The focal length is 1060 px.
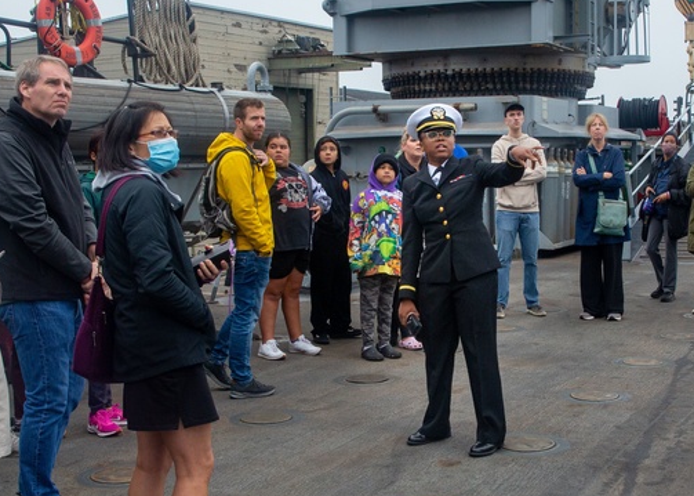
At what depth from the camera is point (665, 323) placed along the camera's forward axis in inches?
382

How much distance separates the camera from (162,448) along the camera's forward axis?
3.62m

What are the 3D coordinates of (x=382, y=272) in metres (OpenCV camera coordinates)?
(0.27, 0.19, 8.17)

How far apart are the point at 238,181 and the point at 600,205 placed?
4154 mm

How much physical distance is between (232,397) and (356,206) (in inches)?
84.1

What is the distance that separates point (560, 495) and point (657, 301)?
21.7 feet

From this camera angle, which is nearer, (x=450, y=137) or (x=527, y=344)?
(x=450, y=137)

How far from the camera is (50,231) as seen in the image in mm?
4233

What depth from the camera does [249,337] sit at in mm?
7087

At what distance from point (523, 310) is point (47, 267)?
23.1 feet

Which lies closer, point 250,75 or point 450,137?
point 450,137

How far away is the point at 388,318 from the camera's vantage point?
8324mm

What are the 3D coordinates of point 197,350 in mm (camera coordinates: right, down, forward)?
(-507, 347, 3591)

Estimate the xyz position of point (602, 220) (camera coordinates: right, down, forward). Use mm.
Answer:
(2284, -244, 9705)

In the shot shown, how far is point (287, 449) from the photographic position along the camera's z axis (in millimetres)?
5711

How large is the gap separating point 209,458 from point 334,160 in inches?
218

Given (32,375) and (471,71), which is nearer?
(32,375)

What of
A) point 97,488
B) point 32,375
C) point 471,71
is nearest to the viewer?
point 32,375

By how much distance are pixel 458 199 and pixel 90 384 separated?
2.40 metres

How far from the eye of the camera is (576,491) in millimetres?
4945

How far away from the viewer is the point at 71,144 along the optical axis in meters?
7.93

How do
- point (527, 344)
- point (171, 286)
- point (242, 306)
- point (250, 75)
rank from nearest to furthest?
point (171, 286) < point (242, 306) < point (527, 344) < point (250, 75)

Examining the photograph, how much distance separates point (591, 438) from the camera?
19.3 feet
